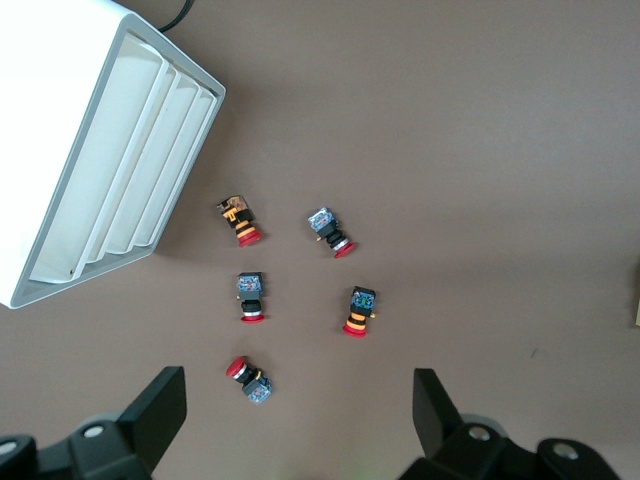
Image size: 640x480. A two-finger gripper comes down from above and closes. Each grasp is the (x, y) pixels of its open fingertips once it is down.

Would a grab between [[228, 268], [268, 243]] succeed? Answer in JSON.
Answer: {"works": false, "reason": "misses"}

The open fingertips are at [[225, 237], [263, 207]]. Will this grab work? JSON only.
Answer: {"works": true}

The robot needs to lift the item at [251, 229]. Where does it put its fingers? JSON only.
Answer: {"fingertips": [[228, 228], [256, 211]]}

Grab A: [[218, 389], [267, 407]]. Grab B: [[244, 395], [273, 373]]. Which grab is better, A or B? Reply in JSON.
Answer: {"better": "B", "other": "misses"}

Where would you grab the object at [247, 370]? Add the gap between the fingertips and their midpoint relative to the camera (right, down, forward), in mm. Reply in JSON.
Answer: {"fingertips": [[243, 398], [255, 354]], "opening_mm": 85, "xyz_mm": [-124, 224, 652]}

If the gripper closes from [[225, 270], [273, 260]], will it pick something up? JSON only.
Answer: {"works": false, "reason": "slips"}

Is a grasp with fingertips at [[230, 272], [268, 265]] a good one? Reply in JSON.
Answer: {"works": false, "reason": "slips"}

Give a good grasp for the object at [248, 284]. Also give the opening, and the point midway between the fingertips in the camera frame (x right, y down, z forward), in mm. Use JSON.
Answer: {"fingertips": [[236, 295], [269, 295]], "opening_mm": 54, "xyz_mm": [-114, 83, 629]}

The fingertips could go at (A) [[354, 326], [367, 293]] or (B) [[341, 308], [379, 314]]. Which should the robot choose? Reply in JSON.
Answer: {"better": "B", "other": "too_narrow"}

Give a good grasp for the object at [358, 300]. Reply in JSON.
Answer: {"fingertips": [[342, 305], [378, 314]]}

